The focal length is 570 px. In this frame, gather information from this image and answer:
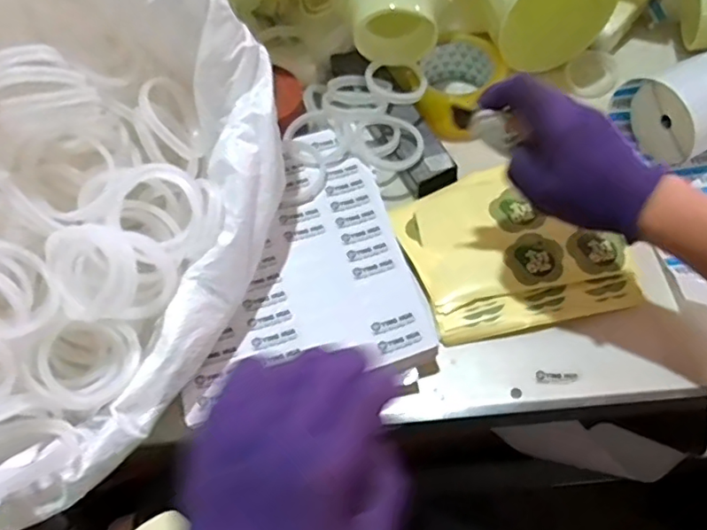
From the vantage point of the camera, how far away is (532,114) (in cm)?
40.4

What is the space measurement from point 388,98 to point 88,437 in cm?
39.3

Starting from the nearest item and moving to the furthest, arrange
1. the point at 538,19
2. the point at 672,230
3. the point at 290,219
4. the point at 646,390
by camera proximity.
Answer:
the point at 672,230, the point at 646,390, the point at 290,219, the point at 538,19

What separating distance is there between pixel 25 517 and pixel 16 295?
0.139m

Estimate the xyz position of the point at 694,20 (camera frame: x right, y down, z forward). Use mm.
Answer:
(372, -265, 601)

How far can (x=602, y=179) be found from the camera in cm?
39.3

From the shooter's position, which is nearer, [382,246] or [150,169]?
[150,169]

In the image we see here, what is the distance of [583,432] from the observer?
0.633 meters

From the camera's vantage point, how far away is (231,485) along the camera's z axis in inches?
9.72

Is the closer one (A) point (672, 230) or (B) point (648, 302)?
(A) point (672, 230)

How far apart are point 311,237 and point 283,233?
0.026 metres

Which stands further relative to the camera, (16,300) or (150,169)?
(150,169)

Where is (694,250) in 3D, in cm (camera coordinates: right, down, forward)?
(24.2, -1.1, 37.3)

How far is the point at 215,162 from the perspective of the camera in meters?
0.469

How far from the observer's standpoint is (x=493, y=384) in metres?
0.472

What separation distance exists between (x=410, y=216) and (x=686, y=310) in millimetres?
270

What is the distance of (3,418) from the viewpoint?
40.1 cm

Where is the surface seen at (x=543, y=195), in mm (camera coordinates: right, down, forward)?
(141, -50, 410)

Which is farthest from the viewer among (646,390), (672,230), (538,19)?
(538,19)

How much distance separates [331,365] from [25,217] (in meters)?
0.257

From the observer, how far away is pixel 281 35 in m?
0.674

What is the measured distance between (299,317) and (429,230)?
0.480 feet

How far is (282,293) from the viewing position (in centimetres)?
50.5
